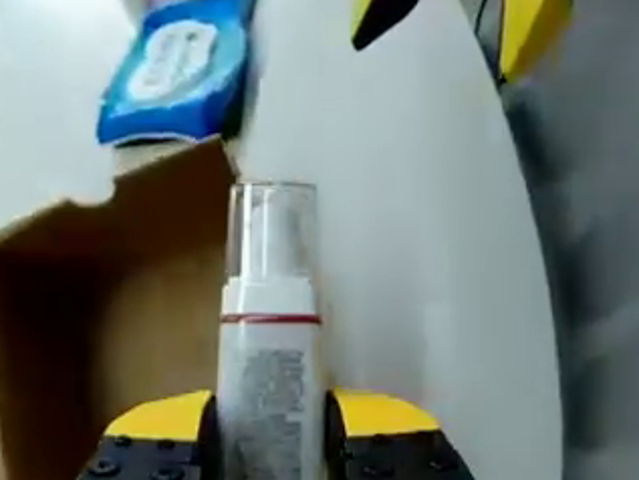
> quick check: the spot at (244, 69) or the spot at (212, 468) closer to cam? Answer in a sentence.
Of the two, the spot at (244, 69) and the spot at (212, 468), the one nearest the camera is the spot at (212, 468).
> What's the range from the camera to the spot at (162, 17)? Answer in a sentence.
Seen from the camera, the spot at (162, 17) lies at a depth of 14.1 in.
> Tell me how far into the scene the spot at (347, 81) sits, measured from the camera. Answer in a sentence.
In this image, the depth of the spot at (347, 81) is roughly 13.5 in.
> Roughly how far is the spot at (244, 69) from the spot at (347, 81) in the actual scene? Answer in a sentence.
The estimated distance from the spot at (347, 81) to the spot at (244, 69) is 3.4 in.
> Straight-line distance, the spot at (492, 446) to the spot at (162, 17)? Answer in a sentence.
From the spot at (492, 446) to the spot at (162, 17) it is 17.6 in.
